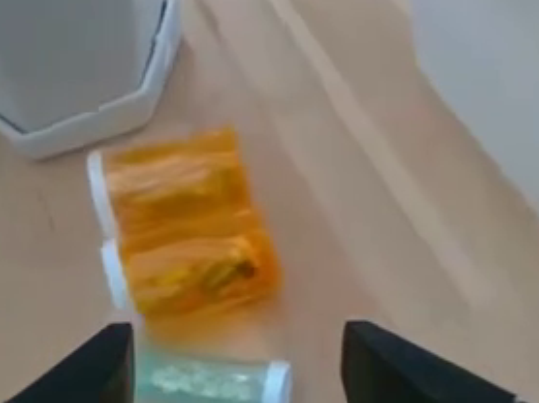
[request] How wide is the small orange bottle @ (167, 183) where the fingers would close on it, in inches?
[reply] 1.3 in
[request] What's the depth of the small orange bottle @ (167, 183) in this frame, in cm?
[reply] 26.7 cm
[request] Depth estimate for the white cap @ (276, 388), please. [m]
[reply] 0.238 m
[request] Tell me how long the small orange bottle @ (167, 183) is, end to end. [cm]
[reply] 6.7 cm
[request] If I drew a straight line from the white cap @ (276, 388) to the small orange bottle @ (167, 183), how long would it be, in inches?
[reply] 3.8 in
